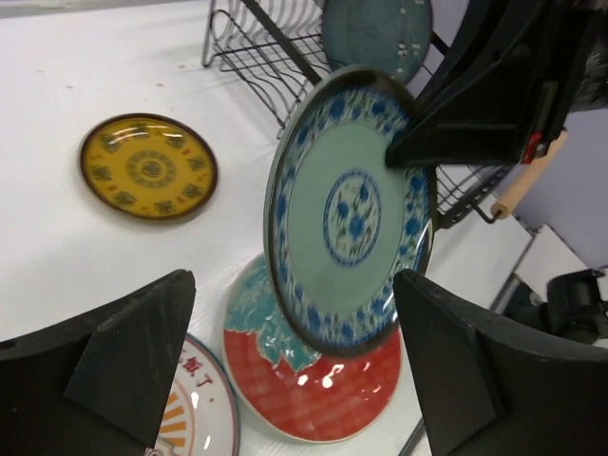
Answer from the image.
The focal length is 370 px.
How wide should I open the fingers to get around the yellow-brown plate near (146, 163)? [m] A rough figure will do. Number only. 0.15
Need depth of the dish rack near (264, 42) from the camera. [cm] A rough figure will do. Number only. 65
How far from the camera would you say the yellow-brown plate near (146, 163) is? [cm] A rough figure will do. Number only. 44
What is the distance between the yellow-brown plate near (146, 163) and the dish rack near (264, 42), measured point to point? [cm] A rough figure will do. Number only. 35
